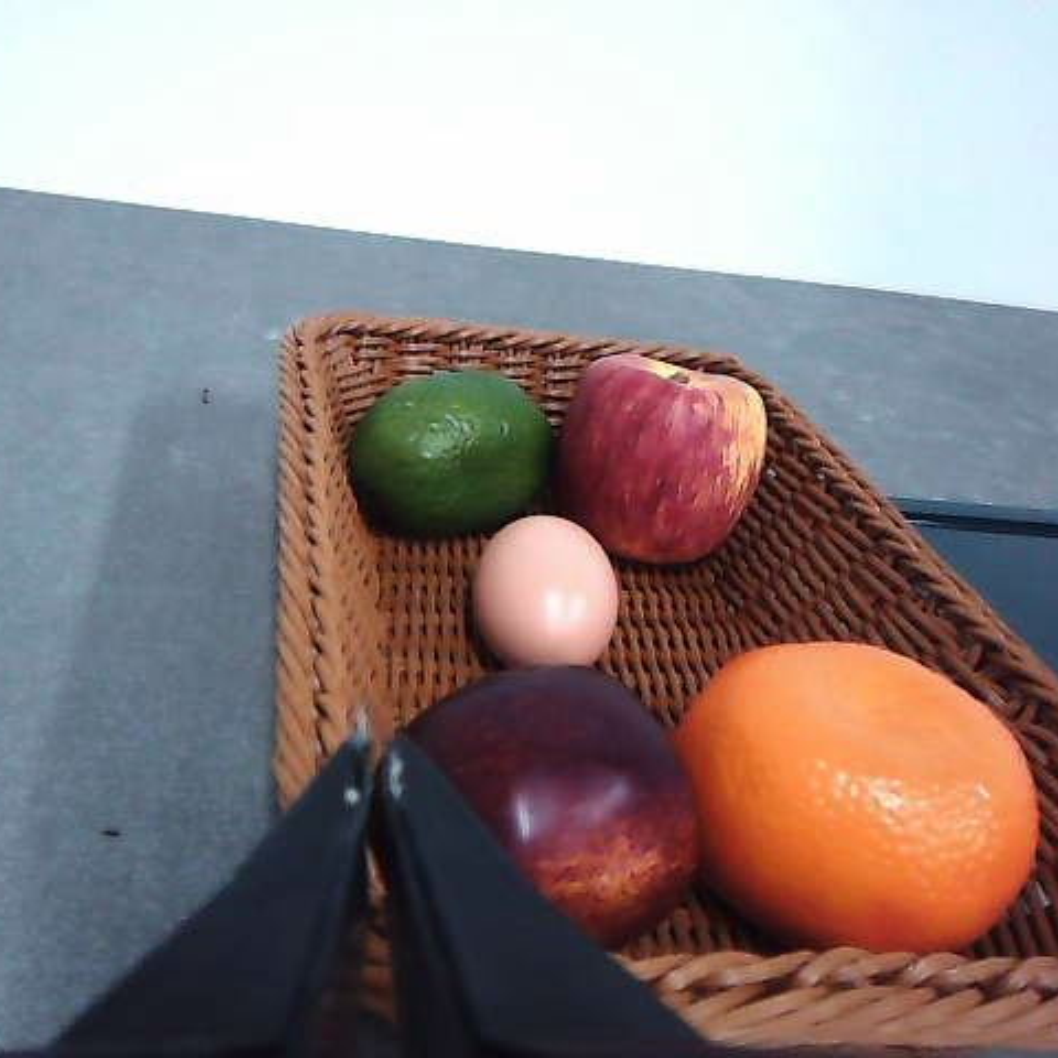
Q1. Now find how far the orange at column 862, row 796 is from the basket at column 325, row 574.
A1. 12.8 centimeters

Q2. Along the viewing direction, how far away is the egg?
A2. 28.6 centimeters

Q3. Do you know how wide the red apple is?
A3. 6.8 centimeters

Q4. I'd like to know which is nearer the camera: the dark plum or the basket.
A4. the dark plum

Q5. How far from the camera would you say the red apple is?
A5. 33.3 centimeters

